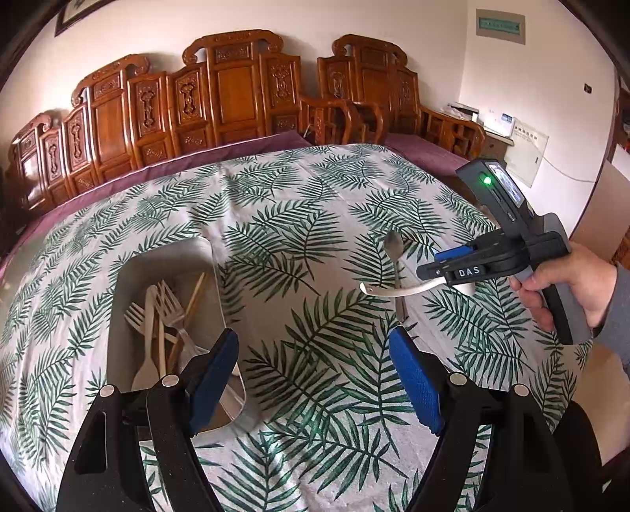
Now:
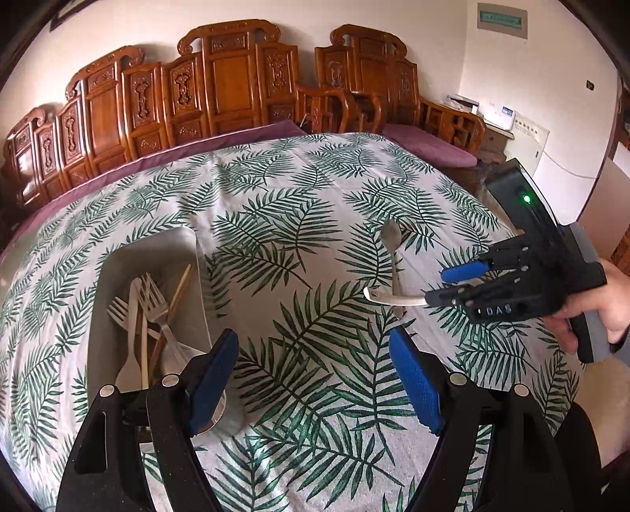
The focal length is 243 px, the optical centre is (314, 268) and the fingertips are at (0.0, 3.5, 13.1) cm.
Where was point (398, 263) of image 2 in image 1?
[400, 271]
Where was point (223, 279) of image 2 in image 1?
[236, 287]
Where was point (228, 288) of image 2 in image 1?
[241, 295]
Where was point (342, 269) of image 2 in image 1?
[348, 277]
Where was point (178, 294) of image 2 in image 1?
[193, 300]
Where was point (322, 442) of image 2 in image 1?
[331, 436]
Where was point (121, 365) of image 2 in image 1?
[137, 368]
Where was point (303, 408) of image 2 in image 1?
[314, 405]
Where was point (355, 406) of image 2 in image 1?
[362, 403]
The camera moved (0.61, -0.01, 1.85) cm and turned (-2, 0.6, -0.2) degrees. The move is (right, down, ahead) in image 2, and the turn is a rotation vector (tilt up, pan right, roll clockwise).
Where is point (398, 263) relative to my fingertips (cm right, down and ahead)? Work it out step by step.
Same point in image 1: (400, 271)
Lens distortion: small
Without the rotation = (400, 271) rotated by (2, -0.6, 0.2) degrees = (397, 263)
Disparity in x = 397 - 398 = -1 px, too small to triangulate
Depth by eye: about 28.0 cm
Right of the camera: about 10.1 cm
Down from the camera: about -0.6 cm
From the fingertips = (right, down, depth) - fingertips = (10.1, -0.6, 28.0) - (0.0, 3.5, 13.1) = (10.1, -4.1, 14.9) cm
Is that point where the fingertips would close? no
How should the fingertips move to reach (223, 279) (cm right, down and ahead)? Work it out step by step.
Same point in image 1: (236, 287)
Lens distortion: too large to triangulate
Depth by eye: about 25.2 cm
Right of the camera: about -10.0 cm
Down from the camera: about 1.3 cm
From the fingertips = (right, down, depth) - fingertips = (-10.0, 1.3, 25.2) - (0.0, 3.5, 13.1) = (-10.0, -2.2, 12.1) cm
Is that point where the fingertips would close? no
